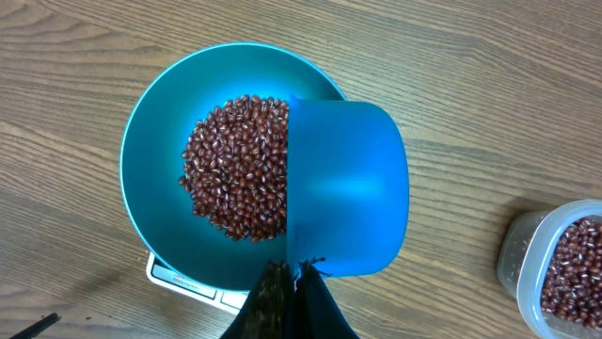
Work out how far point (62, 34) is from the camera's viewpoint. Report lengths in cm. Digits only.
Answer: 31.0
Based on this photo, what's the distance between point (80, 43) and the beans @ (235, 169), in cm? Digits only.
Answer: 22.5
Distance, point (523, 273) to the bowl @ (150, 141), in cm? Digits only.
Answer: 30.1
